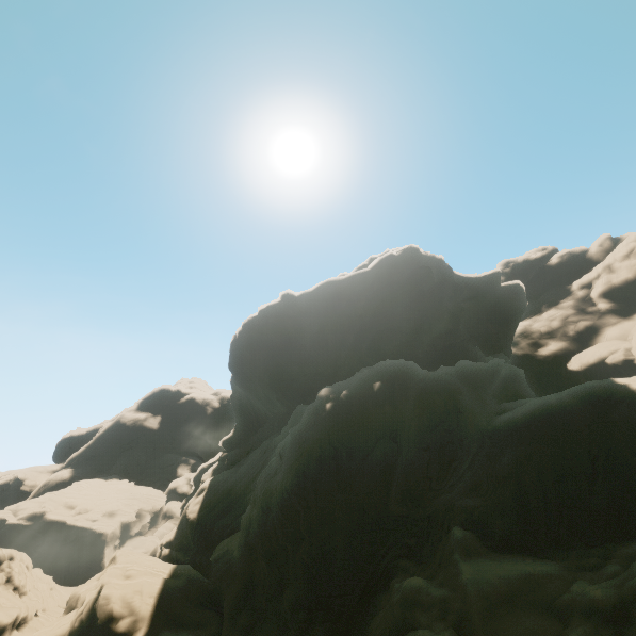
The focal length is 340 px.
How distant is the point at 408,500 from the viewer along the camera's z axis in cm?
2433

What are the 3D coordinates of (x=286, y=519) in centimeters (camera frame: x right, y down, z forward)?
(-236, 1489, 2508)

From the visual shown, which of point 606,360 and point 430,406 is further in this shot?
point 606,360

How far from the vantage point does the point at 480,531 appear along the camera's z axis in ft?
73.7

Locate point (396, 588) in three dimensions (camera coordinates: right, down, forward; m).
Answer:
(4.73, 16.28, 20.44)

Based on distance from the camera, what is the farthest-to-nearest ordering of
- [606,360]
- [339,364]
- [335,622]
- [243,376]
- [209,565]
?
[606,360] → [243,376] → [339,364] → [209,565] → [335,622]

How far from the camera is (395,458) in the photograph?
88.2 ft

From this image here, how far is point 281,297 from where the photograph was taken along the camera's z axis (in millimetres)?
53327

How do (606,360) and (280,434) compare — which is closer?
(280,434)

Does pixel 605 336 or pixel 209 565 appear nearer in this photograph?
pixel 209 565

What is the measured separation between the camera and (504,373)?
36484 millimetres

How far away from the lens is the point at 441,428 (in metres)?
25.3

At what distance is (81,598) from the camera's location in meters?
32.0

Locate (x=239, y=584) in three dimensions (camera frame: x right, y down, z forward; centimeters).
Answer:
(-664, 2247, 2860)

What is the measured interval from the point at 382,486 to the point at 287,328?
30.2 metres

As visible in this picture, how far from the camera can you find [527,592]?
17.1 m

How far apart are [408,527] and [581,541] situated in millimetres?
10582

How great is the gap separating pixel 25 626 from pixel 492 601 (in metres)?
46.8

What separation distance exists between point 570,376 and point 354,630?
248 feet

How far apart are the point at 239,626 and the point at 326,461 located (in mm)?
14568

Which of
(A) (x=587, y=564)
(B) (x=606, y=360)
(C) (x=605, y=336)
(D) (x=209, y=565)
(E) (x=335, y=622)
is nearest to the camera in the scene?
(A) (x=587, y=564)

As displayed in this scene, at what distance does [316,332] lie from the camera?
50274 millimetres

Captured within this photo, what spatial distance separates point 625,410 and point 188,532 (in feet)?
152
